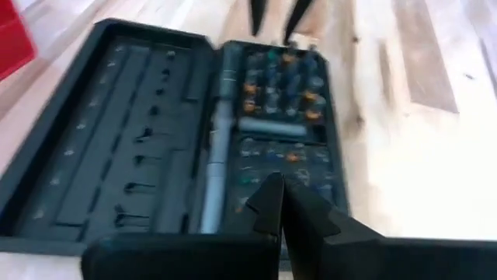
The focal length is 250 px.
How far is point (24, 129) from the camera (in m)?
0.161
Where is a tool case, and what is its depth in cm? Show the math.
Pixel: (168, 127)
Edges: (22, 147), (332, 101)
Apparent size = sqrt((332 - 22)**2 + (147 - 101)**2) = 313 px
Actual size ~ 19.8 cm
Depth = focal length * actual size / apparent size = 250 * 19.8 / 313 = 15.8 cm
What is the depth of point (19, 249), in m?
0.121
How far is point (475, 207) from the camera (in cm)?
17.6
